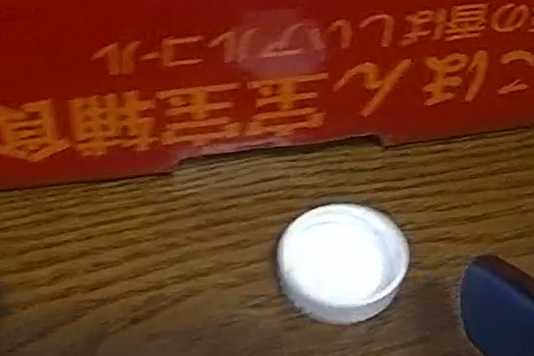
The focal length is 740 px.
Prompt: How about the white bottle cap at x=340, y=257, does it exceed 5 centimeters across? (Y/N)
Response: N

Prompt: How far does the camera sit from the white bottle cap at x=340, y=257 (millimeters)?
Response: 167 millimeters

